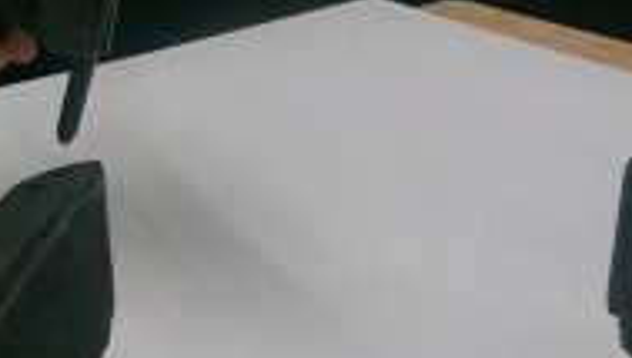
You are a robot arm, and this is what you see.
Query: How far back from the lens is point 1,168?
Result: 428 mm.
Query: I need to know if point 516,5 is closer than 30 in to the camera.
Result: No.
